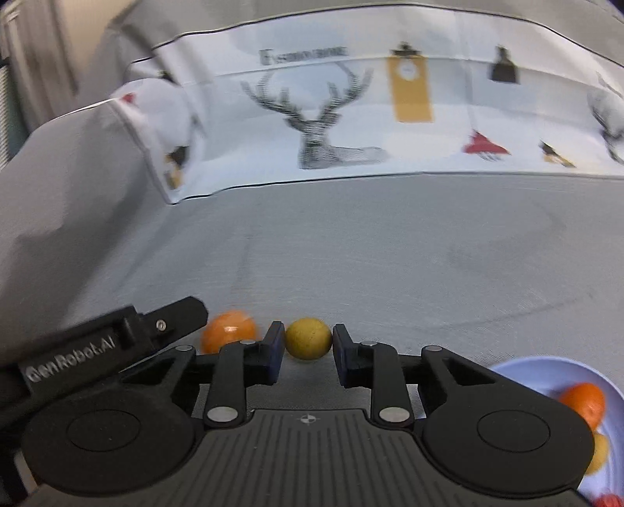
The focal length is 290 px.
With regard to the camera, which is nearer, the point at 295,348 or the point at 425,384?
the point at 425,384

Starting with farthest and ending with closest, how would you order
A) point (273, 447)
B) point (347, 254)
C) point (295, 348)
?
point (347, 254), point (295, 348), point (273, 447)

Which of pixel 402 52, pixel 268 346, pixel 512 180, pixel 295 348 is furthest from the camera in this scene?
pixel 402 52

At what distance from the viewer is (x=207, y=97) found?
0.380 metres

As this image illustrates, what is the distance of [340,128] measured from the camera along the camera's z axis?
406mm

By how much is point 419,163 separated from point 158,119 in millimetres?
362

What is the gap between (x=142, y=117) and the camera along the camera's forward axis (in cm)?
28.7

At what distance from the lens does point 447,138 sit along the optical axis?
0.376 meters

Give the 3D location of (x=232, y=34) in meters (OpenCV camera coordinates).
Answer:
(-0.120, -0.352, 0.341)

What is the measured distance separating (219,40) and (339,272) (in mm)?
400

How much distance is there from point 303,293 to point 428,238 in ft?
0.409

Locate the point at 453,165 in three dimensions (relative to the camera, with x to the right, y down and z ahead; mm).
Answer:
(189, -126, 337)

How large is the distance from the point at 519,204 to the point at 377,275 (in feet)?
0.664

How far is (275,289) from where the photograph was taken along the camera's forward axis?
0.778 ft

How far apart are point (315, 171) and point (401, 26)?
0.902ft

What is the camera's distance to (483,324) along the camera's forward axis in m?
0.184

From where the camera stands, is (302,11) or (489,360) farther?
(302,11)

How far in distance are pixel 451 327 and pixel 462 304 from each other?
23 millimetres

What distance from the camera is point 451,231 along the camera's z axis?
255 mm

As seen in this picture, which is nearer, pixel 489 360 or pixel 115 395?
pixel 115 395

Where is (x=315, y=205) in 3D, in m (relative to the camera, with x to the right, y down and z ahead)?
(0.007, -0.061, 0.311)

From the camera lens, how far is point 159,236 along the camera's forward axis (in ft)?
1.037

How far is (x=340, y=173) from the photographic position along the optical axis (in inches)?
13.94
